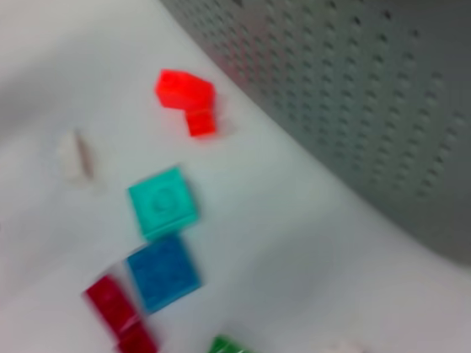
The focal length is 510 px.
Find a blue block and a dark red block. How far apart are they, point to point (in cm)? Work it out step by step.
Blue block: at (163, 271), depth ≈ 26.8 cm
Dark red block: at (106, 296), depth ≈ 26.4 cm
Gap in the image plane ≈ 3.1 cm
Depth gap = 26.8 − 26.4 = 0.4 cm
Straight-line distance = √(gap in the image plane² + depth gap²) = √(3.1² + 0.4²) = 3.1 cm
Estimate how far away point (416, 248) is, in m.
0.256
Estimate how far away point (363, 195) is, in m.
0.263
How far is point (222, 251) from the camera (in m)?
0.275
